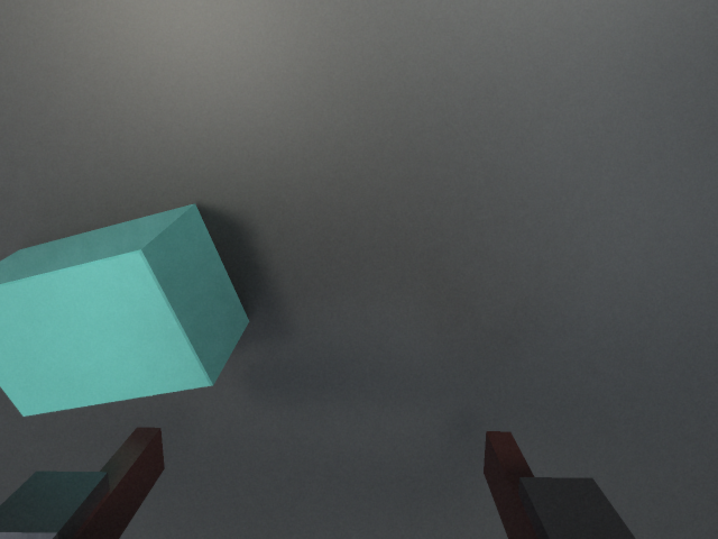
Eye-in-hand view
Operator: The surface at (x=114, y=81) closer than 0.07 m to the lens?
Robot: No.
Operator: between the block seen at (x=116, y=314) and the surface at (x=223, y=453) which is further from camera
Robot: The surface at (x=223, y=453).
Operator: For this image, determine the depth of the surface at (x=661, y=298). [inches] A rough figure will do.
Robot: Approximately 6 in.
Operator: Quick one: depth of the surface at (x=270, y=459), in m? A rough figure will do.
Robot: Approximately 0.20 m.
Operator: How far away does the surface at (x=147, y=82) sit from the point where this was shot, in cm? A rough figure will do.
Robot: Approximately 14 cm.
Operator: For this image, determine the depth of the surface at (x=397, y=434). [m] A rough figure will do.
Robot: Approximately 0.19 m.
